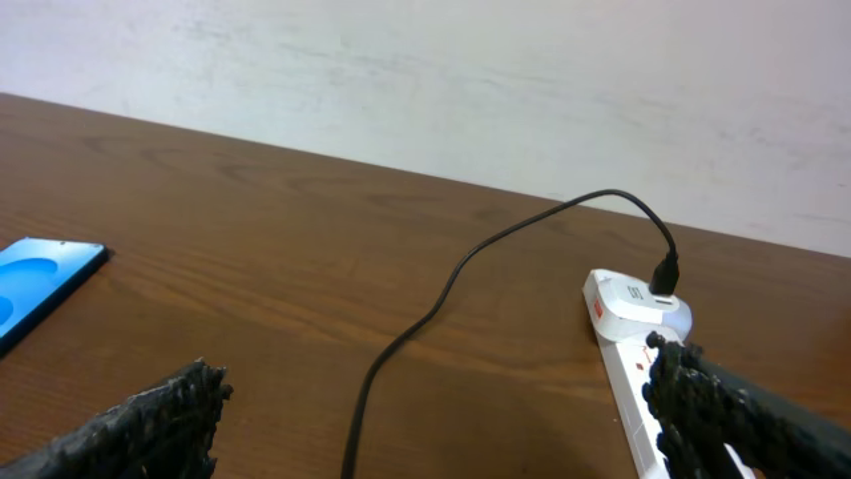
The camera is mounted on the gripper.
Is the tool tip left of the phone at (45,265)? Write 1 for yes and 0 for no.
0
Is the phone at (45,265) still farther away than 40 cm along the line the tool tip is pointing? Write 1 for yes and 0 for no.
0
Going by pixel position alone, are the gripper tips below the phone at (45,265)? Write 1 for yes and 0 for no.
1
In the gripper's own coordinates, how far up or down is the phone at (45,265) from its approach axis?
down 9.0 cm
